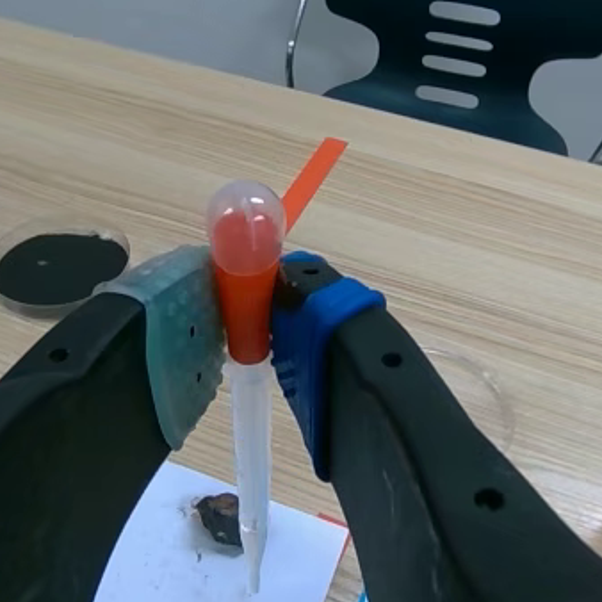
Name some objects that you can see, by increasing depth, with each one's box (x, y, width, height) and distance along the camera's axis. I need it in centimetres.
- dark rock: [194, 493, 46, 54]; 31.6 cm
- petri dish: [420, 346, 97, 108]; 40.3 cm
- orange tape strip: [281, 137, 66, 95]; 56.0 cm

